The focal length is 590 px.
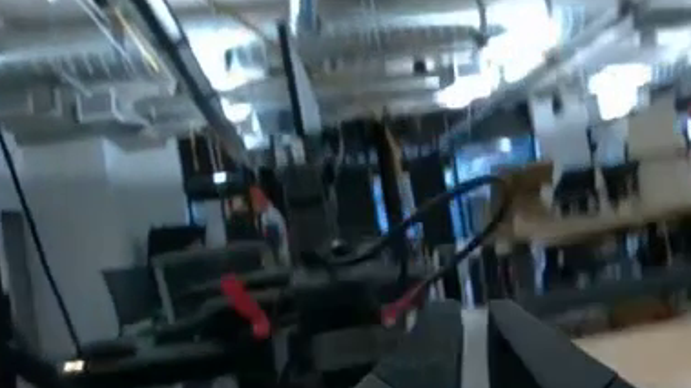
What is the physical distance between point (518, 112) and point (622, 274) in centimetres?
297.5

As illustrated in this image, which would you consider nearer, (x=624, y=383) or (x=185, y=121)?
(x=624, y=383)

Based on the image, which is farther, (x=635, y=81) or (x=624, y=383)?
(x=635, y=81)

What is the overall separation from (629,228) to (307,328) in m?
2.737

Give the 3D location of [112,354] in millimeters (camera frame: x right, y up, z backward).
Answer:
(-450, -314, -1196)

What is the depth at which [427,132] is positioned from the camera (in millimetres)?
5630

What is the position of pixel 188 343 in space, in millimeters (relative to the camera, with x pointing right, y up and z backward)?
(-317, -307, -1245)

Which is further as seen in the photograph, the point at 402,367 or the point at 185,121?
the point at 185,121

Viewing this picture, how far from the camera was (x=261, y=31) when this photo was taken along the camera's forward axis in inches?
189.52

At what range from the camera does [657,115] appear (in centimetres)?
251.2

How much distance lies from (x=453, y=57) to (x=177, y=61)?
2467 millimetres

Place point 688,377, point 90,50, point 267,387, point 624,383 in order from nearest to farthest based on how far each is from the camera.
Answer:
1. point 624,383
2. point 688,377
3. point 267,387
4. point 90,50

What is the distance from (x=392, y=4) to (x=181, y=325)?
4066 millimetres

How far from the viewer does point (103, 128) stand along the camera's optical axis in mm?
5526

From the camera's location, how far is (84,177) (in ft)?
17.968

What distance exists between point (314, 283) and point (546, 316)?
2.424 meters

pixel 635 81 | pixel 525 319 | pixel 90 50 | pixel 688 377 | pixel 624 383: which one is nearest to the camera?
pixel 624 383

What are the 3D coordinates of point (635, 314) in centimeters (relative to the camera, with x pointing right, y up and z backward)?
(134.1, -55.7, -258.3)

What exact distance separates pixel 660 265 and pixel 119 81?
4409 millimetres

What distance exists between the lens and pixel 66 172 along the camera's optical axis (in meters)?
5.474

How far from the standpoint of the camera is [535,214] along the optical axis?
8.334 feet

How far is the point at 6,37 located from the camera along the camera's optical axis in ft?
15.077

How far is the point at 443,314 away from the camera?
9.4 centimetres
